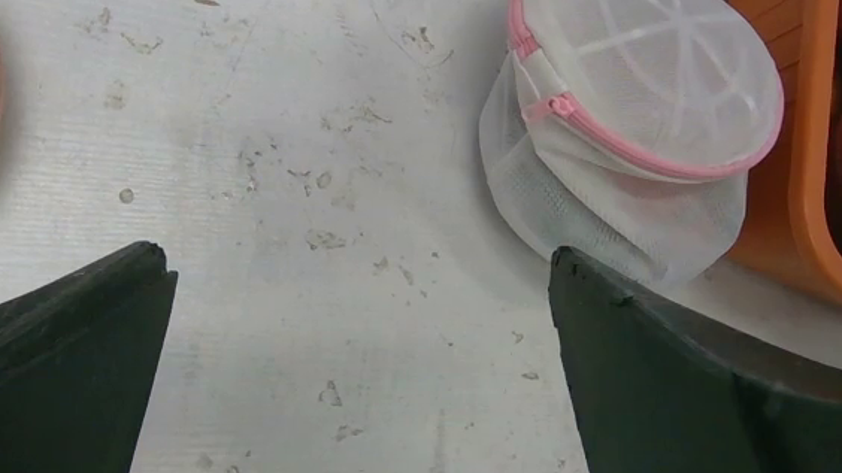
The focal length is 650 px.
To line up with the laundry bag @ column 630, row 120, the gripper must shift right.
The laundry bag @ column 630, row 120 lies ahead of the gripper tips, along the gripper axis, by 13.2 cm.
